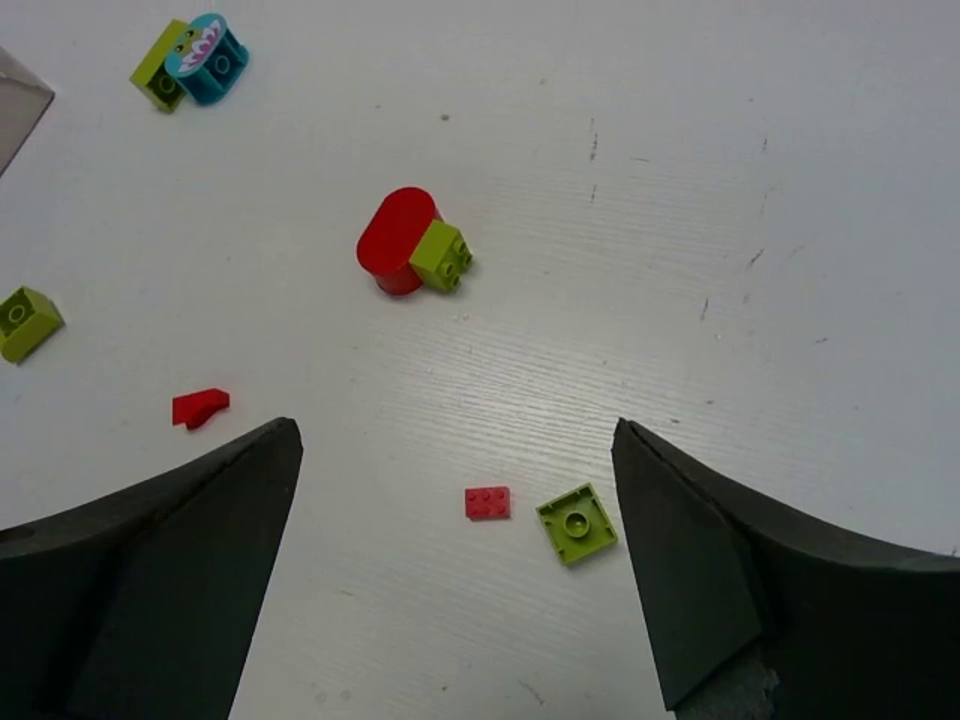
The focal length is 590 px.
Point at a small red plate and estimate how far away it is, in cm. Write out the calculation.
Location: (488, 504)
Edge pixels: (465, 504), (510, 504)
Span in pixels = 510 - 465 = 45 px
Actual span ~ 2.6 cm
Distance = focal length * actual span / span in pixels = 590 * 2.6 / 45 = 34.1 cm
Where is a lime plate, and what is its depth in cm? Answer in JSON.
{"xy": [576, 524], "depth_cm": 31.1}
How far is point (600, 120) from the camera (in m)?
0.395
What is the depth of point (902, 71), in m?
0.361
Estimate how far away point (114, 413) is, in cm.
40.8
